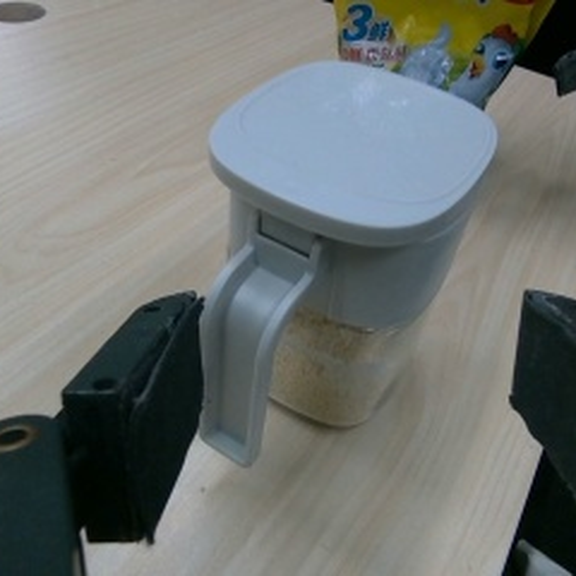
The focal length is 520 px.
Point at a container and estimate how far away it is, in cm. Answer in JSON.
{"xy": [351, 150], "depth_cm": 14.6}
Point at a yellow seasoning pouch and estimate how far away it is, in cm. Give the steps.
Pixel: (447, 42)
Opposite edges: (339, 54), (517, 54)
Apparent size = 517 - 339 = 178 px
Real size: about 10.4 cm
Distance = focal length * real size / apparent size = 520 * 10.4 / 178 = 30.4 cm
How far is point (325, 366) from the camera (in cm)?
18.5
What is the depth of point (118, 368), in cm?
7.4
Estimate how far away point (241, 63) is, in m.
0.432
